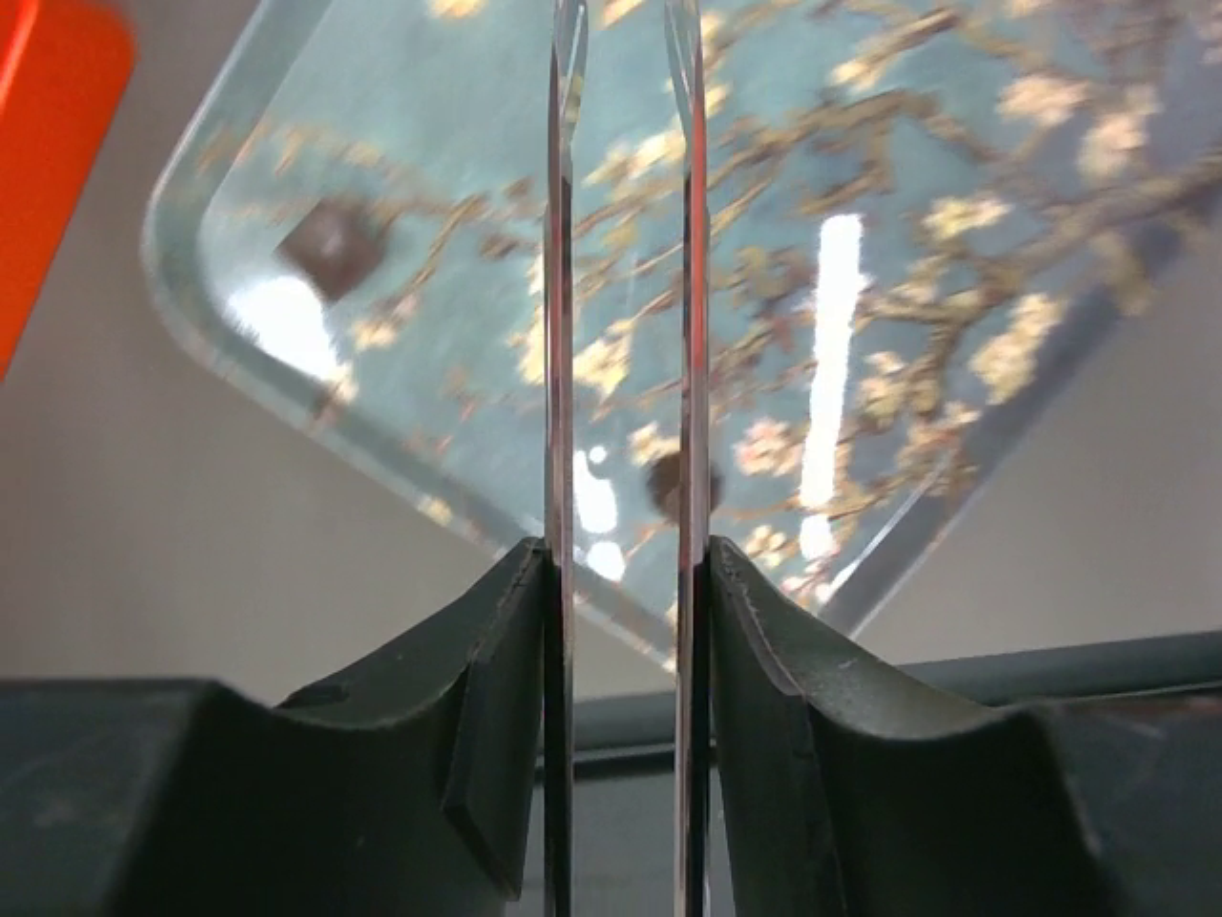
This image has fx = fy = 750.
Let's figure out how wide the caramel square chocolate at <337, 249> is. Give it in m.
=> 0.029
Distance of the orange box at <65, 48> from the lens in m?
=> 0.225
